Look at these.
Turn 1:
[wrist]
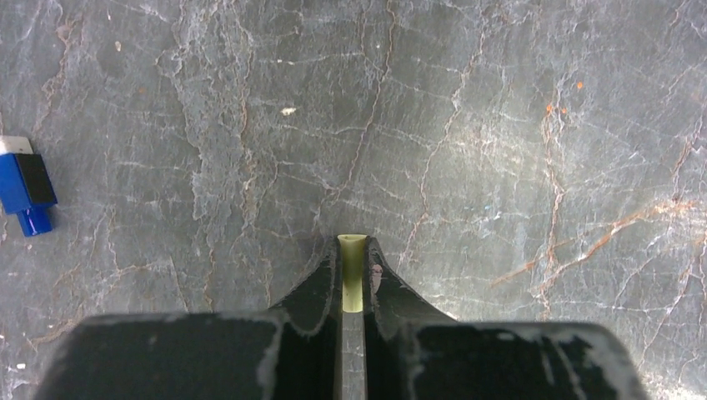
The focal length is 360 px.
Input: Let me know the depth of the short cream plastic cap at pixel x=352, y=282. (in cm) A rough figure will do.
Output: 14 centimeters.
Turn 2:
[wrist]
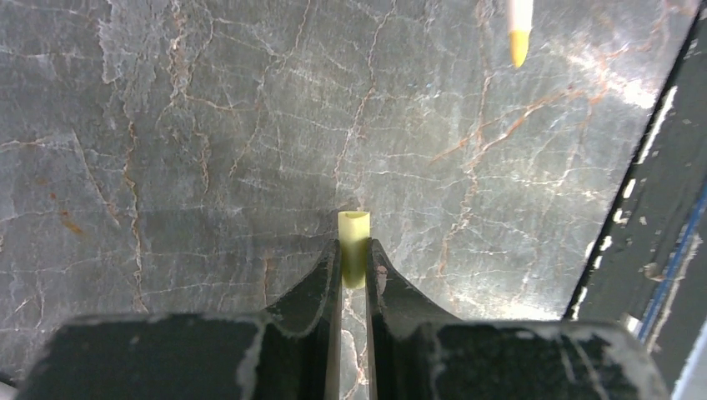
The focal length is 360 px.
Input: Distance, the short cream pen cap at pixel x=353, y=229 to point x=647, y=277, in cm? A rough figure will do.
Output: 20 centimeters.
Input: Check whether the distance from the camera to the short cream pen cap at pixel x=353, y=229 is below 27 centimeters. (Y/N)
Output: Y.
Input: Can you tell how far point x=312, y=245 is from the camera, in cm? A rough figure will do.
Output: 16 centimeters.
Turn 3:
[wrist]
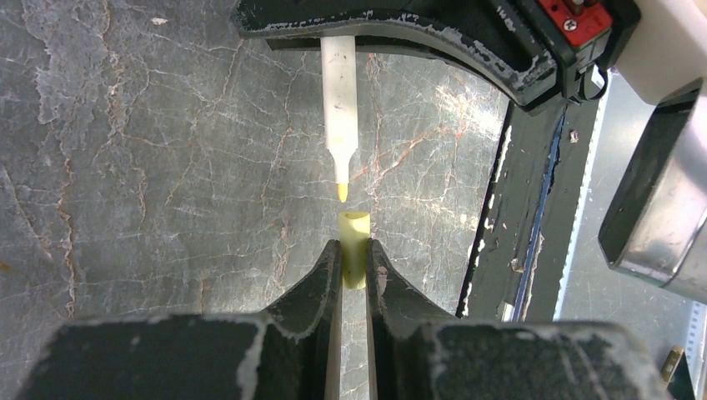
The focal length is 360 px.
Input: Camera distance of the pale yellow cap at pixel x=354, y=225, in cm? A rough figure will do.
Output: 14 centimeters.
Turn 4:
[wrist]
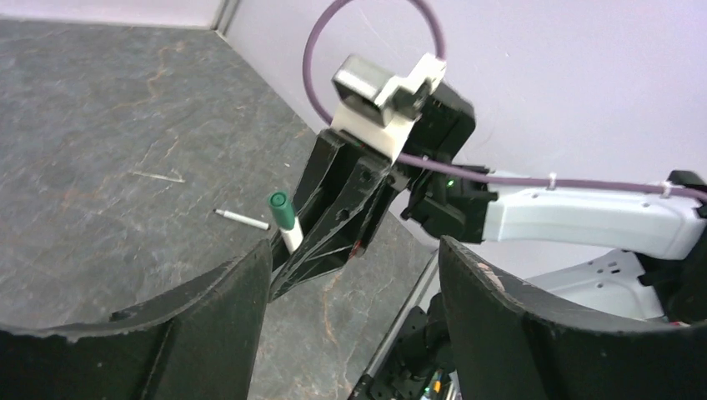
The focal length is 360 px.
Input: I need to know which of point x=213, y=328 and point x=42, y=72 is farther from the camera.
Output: Point x=42, y=72.
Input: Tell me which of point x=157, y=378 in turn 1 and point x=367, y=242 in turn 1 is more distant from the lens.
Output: Point x=367, y=242 in turn 1.
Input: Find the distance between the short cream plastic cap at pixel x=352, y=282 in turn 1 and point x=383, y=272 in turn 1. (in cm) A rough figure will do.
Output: 4 centimeters.
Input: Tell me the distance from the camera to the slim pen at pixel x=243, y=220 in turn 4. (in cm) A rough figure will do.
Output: 53 centimeters.
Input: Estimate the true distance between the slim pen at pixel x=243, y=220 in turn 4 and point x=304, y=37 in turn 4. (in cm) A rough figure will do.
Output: 45 centimeters.
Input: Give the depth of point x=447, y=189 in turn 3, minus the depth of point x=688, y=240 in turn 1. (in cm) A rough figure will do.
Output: 9 centimeters.
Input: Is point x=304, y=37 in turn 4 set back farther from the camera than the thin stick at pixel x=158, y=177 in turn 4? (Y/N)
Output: Y.
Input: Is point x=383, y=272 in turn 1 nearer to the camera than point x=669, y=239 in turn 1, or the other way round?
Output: Point x=383, y=272 in turn 1.
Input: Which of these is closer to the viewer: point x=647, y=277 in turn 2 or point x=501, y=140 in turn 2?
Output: Point x=501, y=140 in turn 2.
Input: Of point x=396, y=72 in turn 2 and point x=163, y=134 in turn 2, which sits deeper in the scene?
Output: Point x=396, y=72 in turn 2.
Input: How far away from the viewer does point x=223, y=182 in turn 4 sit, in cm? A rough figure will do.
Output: 55 centimeters.
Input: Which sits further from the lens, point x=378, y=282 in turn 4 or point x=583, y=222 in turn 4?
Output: Point x=378, y=282 in turn 4.
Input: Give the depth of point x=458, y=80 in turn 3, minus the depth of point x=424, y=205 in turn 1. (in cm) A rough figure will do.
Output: 9 centimeters.
